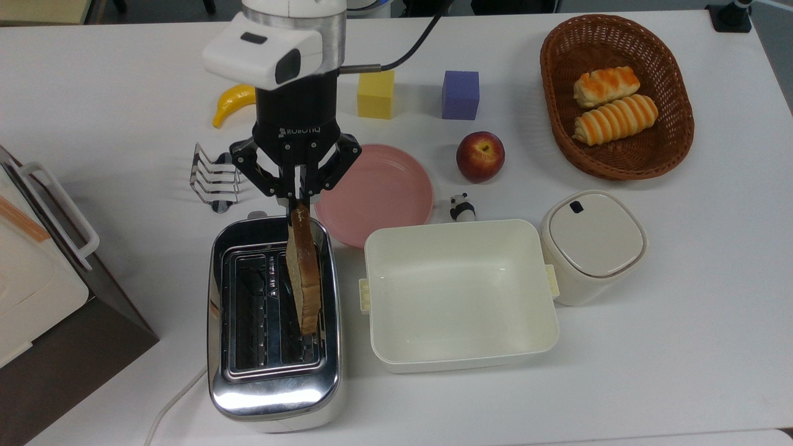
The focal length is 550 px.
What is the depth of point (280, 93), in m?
0.48
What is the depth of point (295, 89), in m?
0.47
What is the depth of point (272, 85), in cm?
42.4
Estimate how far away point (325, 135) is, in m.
0.54
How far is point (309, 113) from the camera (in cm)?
49.2
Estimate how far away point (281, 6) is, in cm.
42.8
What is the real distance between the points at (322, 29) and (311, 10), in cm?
1.7
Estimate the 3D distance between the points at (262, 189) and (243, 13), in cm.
16.8
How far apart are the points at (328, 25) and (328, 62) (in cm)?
3.1
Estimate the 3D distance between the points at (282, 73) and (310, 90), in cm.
5.2
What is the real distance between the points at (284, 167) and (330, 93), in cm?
9.0
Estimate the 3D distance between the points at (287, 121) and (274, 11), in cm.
9.7
